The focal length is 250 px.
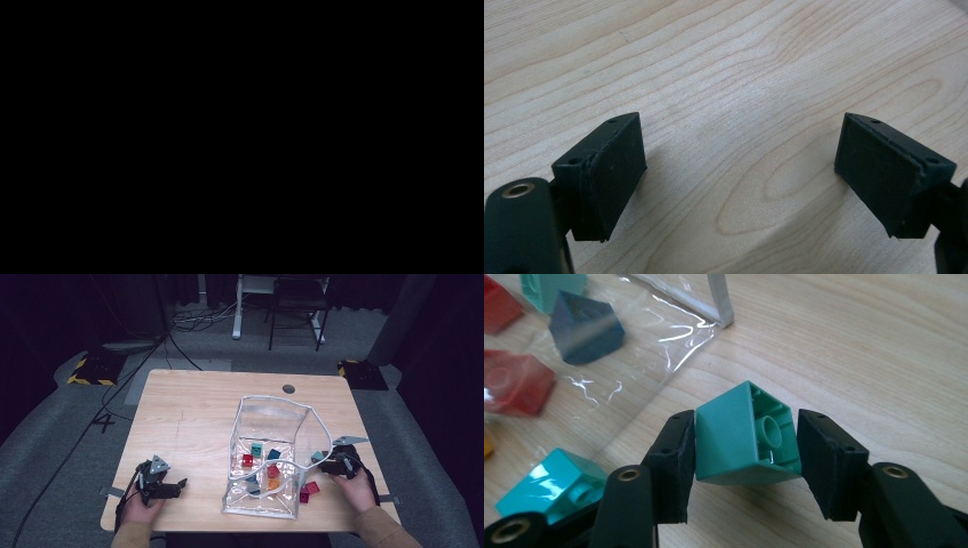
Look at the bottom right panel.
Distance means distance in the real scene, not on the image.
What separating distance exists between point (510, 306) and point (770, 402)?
20.3cm

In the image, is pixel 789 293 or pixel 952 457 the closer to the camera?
pixel 952 457

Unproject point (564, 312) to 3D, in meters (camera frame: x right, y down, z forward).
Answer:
(-0.096, -0.059, 0.147)

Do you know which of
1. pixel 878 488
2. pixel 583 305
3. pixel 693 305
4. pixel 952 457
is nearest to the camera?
pixel 878 488

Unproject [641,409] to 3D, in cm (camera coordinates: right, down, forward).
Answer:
(-5.0, -0.1, 14.9)

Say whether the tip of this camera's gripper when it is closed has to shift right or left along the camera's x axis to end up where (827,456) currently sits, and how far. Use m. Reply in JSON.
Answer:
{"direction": "right", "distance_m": 0.022}

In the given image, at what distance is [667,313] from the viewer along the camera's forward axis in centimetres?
17.9

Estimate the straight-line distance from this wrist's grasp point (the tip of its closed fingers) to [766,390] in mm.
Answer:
44

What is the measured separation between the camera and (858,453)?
0.068 m

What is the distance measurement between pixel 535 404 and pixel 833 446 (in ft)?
0.536

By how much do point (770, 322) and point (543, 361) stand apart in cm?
15.7

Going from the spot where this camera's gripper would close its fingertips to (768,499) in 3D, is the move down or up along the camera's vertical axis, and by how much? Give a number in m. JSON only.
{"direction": "down", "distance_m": 0.037}

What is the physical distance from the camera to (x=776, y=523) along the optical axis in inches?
4.68

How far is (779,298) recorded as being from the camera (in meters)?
0.178

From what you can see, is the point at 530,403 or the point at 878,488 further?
the point at 530,403

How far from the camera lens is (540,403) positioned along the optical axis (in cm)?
15.1

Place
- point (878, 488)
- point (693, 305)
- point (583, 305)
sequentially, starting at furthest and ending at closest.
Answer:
point (693, 305) > point (583, 305) > point (878, 488)

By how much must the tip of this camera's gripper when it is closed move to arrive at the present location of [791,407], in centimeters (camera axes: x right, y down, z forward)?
(2.9, -0.8, 3.0)

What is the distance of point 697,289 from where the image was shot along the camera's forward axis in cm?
18.7

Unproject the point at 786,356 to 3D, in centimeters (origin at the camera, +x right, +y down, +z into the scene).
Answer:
(3.8, -3.4, 15.7)

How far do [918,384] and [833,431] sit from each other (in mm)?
104

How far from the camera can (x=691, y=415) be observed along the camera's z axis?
0.094 m

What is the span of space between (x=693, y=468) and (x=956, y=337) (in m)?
0.182

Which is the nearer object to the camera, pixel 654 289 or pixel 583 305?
pixel 583 305

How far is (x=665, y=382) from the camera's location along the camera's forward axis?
15.5 centimetres

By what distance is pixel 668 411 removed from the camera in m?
0.147

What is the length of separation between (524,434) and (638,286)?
0.130m
